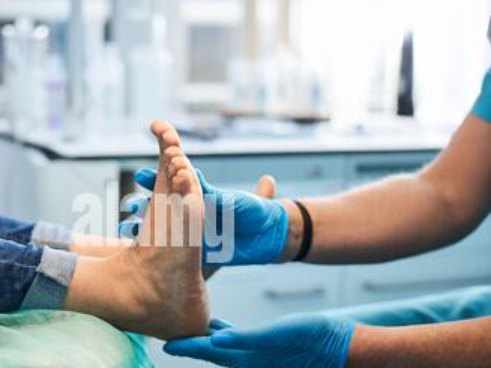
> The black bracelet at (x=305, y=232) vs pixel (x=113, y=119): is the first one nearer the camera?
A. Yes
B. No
A.
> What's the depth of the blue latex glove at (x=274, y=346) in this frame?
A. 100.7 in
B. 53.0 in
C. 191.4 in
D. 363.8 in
B.
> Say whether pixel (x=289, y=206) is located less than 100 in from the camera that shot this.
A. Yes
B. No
A.
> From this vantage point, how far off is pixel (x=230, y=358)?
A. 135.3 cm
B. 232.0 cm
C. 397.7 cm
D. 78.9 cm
A.
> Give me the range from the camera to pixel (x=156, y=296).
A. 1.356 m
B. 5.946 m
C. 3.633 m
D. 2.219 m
A.
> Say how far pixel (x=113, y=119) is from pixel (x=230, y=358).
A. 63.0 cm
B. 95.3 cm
B.
